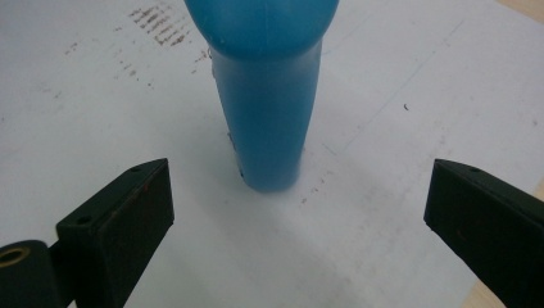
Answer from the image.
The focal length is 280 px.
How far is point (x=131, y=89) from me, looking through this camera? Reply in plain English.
The camera sees point (x=131, y=89) at a depth of 25.1 cm.
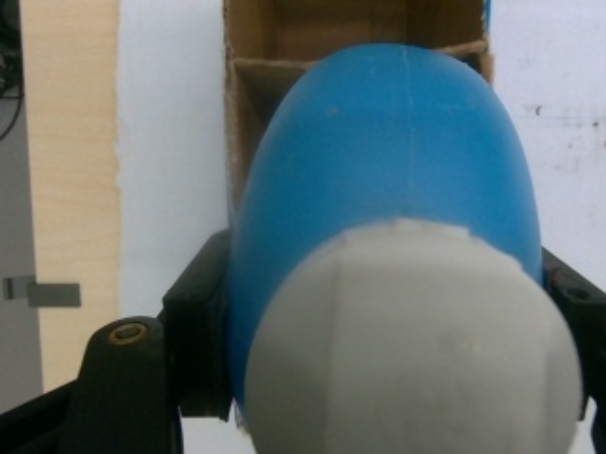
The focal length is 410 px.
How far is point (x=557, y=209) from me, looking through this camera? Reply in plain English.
The camera sees point (x=557, y=209) at a depth of 31.1 cm.
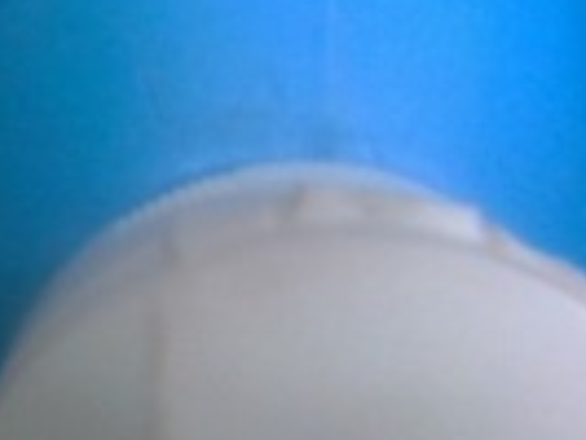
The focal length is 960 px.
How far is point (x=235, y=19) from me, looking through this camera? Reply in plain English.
The camera sees point (x=235, y=19) at a depth of 6.9 cm.
